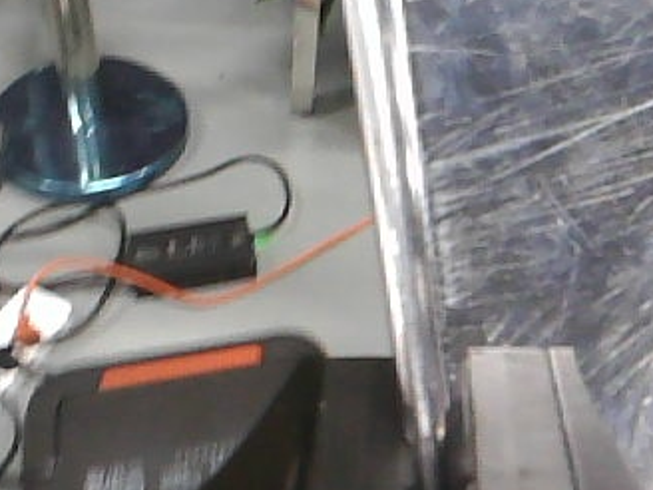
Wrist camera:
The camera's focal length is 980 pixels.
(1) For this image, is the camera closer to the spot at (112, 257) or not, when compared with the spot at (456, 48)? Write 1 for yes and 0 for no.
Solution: 0
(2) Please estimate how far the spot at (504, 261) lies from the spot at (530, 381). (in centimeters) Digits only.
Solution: 5.5
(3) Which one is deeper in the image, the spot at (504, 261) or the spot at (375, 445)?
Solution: spot at (504, 261)
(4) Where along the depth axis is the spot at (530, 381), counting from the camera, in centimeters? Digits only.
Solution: 10.0
